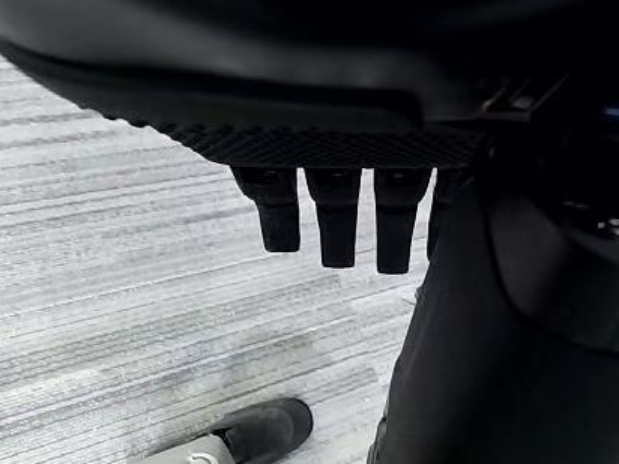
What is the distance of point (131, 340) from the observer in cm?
54.4

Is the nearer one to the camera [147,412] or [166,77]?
[166,77]

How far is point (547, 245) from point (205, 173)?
23.15 inches

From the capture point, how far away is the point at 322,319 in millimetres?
574

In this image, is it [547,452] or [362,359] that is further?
[362,359]

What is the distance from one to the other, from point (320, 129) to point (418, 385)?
43 mm

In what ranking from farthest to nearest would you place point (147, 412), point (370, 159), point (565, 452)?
1. point (147, 412)
2. point (370, 159)
3. point (565, 452)

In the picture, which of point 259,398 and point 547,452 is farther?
point 259,398

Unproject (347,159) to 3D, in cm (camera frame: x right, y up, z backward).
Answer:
(0.7, 1.3, -8.6)

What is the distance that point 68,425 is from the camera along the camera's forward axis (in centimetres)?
51.8

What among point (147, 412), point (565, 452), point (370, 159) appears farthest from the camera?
point (147, 412)

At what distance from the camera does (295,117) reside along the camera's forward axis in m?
0.064

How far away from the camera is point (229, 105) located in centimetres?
6.2

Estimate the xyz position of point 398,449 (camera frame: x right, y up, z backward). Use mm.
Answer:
(15, -37, -75)

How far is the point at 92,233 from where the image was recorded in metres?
0.572

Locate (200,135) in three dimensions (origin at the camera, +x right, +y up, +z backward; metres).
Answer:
(-0.019, 0.017, -0.084)

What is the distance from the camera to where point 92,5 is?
51 millimetres

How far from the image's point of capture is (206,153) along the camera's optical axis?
0.307 ft

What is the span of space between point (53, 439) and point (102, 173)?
0.297 metres

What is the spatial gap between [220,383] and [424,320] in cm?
51.4

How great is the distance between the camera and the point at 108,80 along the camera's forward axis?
0.197 ft

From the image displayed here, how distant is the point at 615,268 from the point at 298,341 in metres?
0.538

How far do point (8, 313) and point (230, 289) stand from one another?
0.747ft
